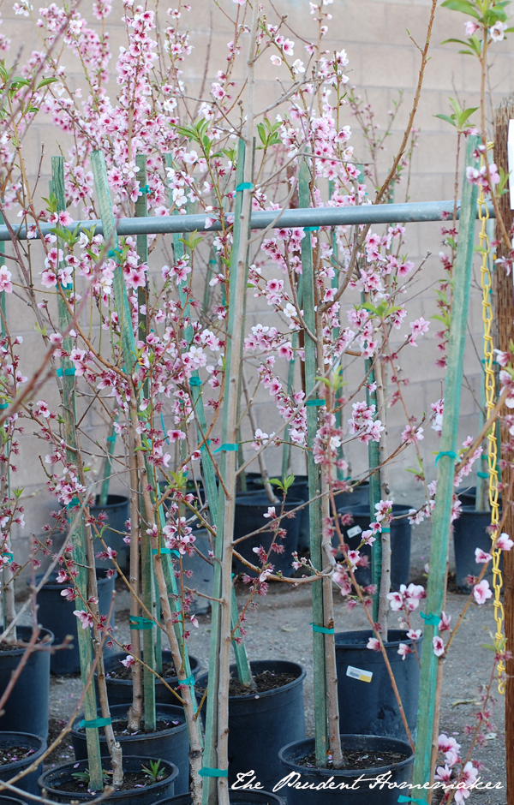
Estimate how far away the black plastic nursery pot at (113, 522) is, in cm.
403.1
